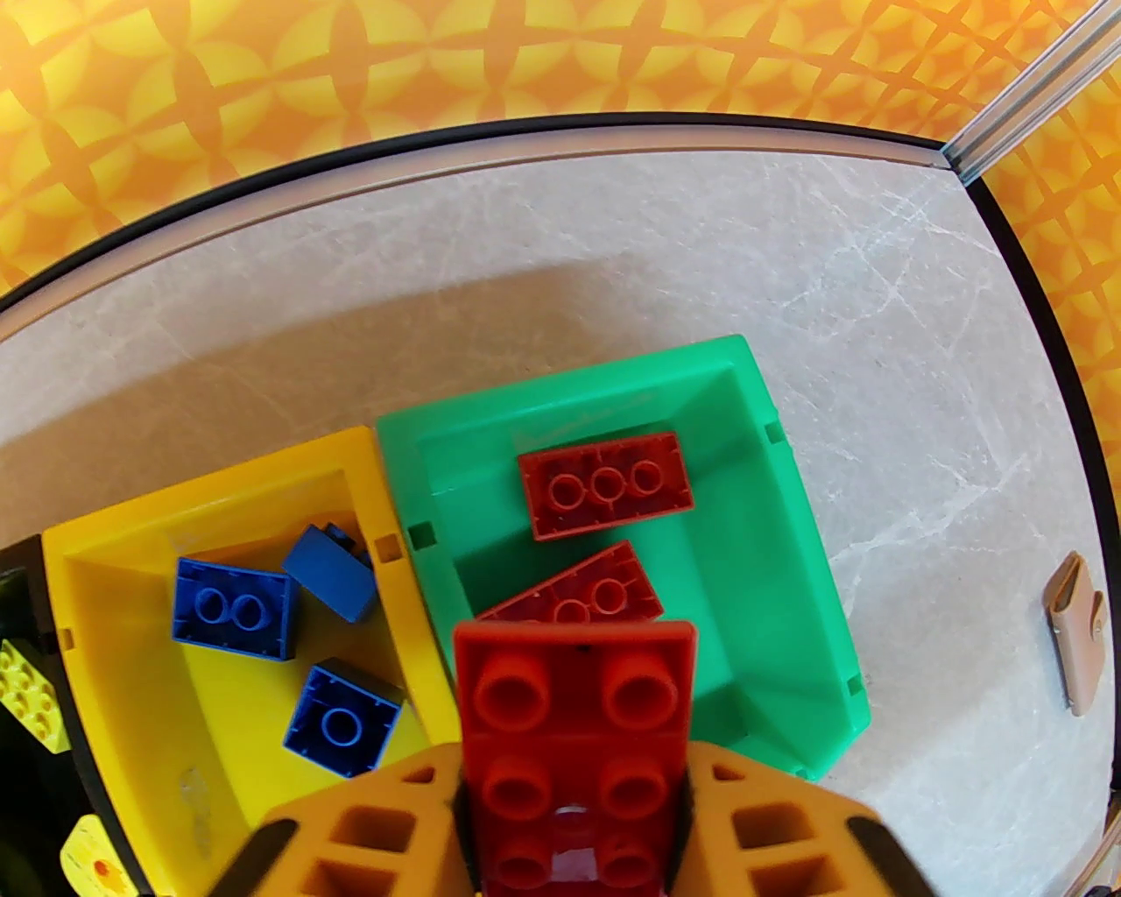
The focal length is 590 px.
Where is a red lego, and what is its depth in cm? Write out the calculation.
Position in the image: (589, 487)
Edges: (527, 499), (684, 467)
Span in the image = √((684 − 527)² + (499 − 467)²) = 160 px
Physical span ≈ 6.3 cm
Distance from the camera = focal length × physical span ÷ span in the image = 590 × 6.3 ÷ 160 = 23.2 cm
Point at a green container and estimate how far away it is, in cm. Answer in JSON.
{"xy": [737, 565], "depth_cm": 21.0}
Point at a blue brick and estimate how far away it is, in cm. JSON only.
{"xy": [231, 609], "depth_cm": 18.4}
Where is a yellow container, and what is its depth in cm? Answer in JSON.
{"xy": [185, 727], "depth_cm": 17.0}
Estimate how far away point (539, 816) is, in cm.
7.2
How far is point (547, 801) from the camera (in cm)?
7.2
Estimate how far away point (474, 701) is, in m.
0.076
